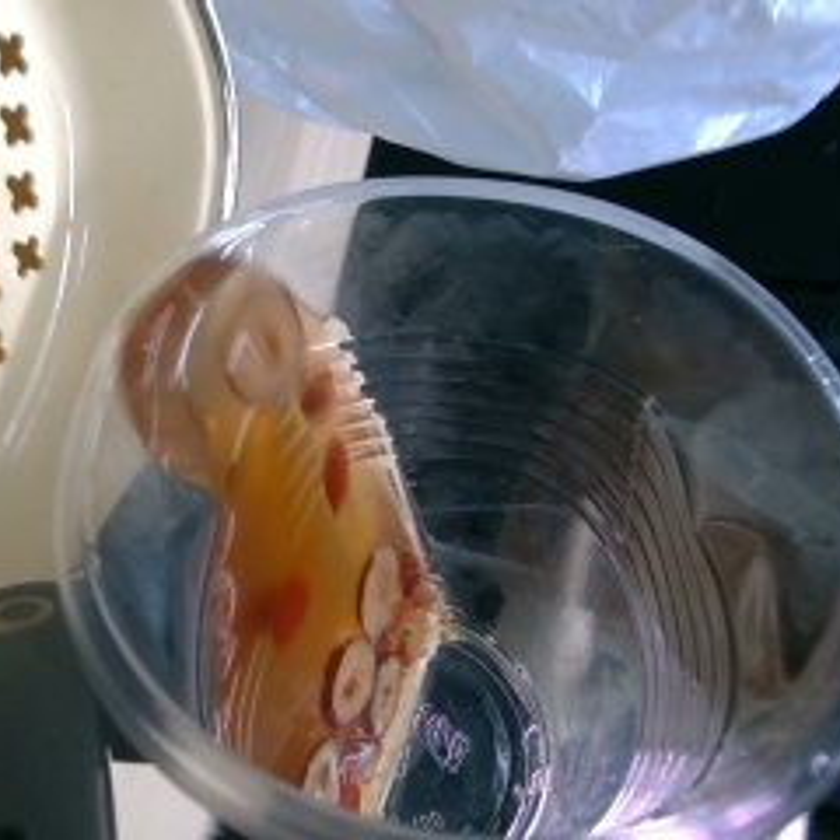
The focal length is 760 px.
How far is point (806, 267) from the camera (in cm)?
144.9
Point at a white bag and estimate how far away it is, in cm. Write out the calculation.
Position in the image: (547, 89)
Edges: (253, 89), (831, 89)
Apparent size = 831 - 253 = 578 px
Physical size ≈ 14.2 cm
Depth = focal length · physical size / apparent size = 760 · 14.2 / 578 = 18.7 cm
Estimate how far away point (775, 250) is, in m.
1.464
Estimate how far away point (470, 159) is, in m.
0.207
